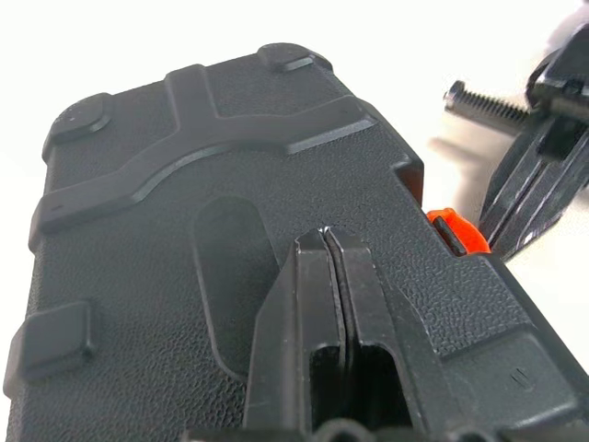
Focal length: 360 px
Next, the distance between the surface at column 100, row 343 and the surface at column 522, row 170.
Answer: 15.9 centimetres
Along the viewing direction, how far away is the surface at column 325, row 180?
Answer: 12.2 centimetres
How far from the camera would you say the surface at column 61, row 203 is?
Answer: 12.4 centimetres
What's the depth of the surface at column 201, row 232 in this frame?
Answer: 11.4 centimetres
